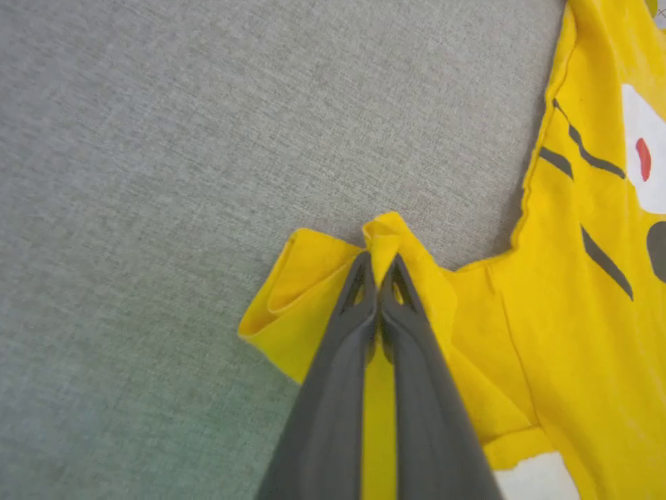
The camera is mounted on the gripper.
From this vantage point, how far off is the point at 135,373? About 10.1 centimeters.
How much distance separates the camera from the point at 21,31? Its depth is about 10.3 centimeters.
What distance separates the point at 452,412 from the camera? Roughly 5.7 centimeters.
